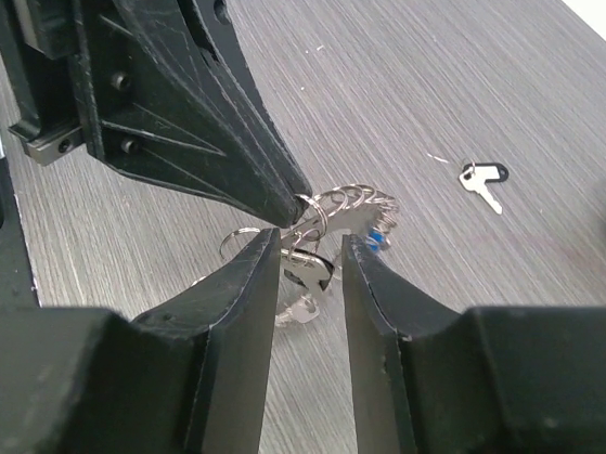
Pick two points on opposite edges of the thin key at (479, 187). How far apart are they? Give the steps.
Physical span ≈ 4.4 cm
Edges: (462, 174), (499, 202)
Span in the image = √((499 − 462)² + (202 − 174)²) = 46 px
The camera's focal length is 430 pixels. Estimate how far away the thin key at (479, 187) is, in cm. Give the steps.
Depth = focal length × physical span / span in the image = 430 × 4.4 / 46 = 41.1 cm
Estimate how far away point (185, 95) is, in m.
0.138
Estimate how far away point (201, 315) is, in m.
0.077
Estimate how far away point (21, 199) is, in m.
0.357
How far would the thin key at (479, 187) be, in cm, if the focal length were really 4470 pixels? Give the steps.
Depth = focal length × physical span / span in the image = 4470 × 4.4 / 46 = 427.6 cm
